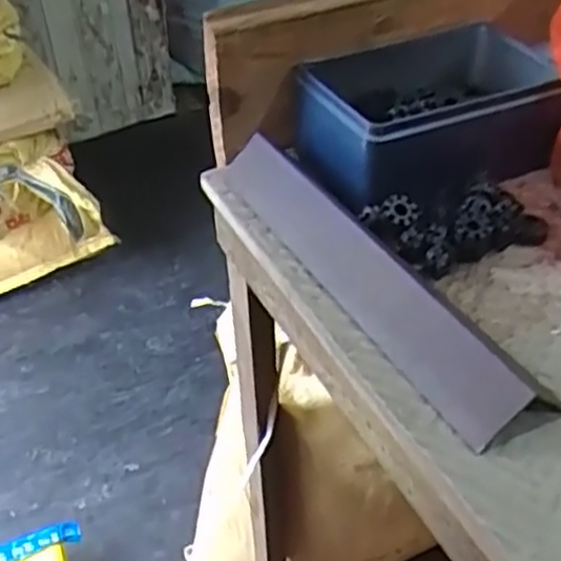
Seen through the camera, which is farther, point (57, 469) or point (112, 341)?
point (112, 341)

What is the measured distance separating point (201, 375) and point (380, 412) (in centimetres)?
114.8

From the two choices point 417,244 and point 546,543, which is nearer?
point 546,543

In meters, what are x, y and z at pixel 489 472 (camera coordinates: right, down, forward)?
(0.085, 0.078, 0.315)

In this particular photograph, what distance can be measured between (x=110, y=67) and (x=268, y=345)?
1761mm

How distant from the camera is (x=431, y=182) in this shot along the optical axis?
444 mm

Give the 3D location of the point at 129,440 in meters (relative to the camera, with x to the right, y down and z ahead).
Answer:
(-0.266, 0.283, 1.351)

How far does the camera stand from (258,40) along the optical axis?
0.451m

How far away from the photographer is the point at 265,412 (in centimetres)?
60.7

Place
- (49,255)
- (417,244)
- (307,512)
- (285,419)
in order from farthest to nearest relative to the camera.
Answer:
(49,255), (307,512), (285,419), (417,244)

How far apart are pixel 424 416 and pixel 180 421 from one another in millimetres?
1110

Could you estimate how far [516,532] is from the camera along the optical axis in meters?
0.293

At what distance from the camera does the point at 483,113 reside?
43.0 cm

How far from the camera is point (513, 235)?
16.84 inches

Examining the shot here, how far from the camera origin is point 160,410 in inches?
55.37

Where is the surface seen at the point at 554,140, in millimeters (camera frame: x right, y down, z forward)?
(169, -86, 475)

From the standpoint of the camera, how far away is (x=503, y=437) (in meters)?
0.326

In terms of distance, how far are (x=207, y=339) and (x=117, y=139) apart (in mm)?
978

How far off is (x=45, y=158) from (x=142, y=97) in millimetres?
694

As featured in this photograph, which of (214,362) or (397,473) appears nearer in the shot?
(397,473)

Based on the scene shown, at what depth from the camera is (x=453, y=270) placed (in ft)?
1.340

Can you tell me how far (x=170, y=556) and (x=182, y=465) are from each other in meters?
0.176

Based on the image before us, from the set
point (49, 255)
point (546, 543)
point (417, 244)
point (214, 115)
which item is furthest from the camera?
point (49, 255)
